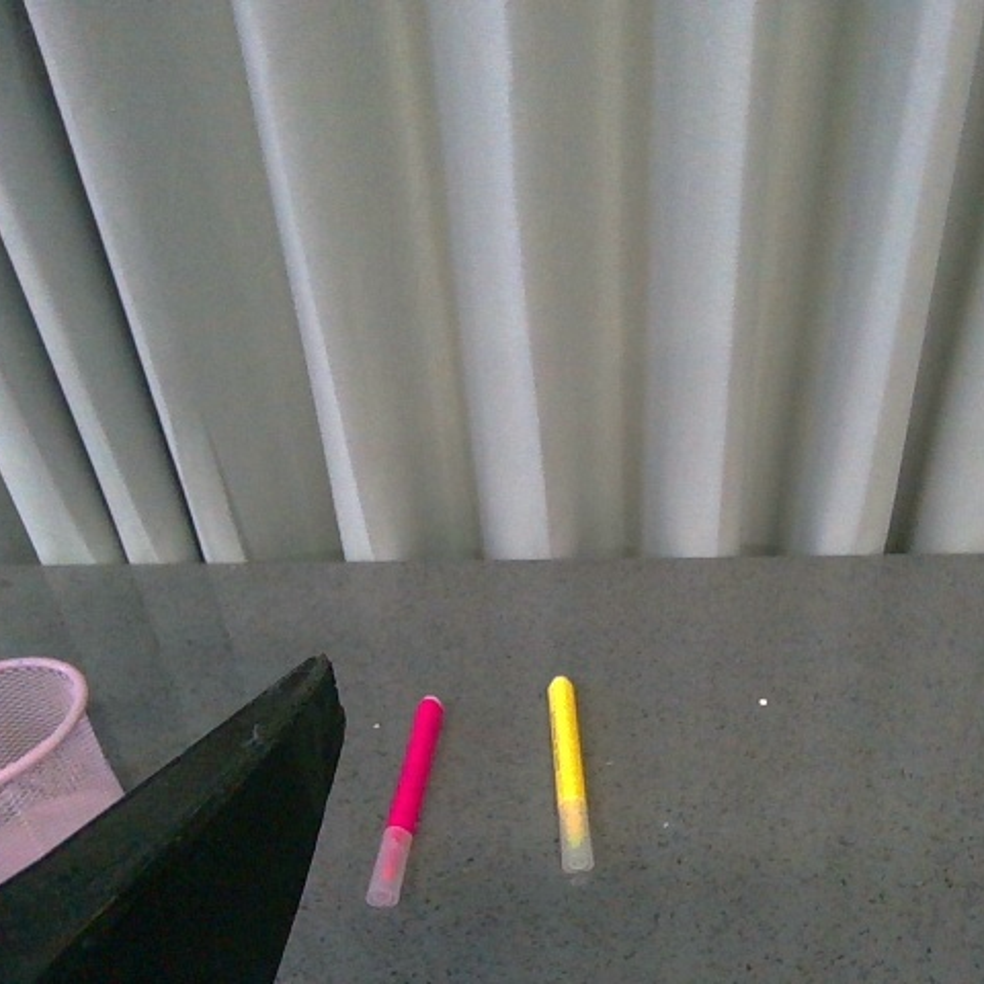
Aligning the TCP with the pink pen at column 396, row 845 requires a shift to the left.
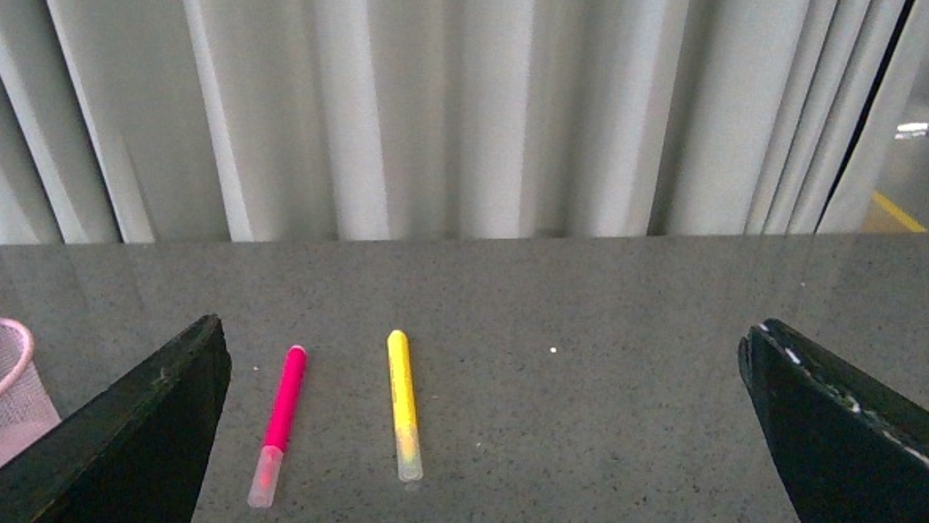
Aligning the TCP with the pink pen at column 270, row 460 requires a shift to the left.
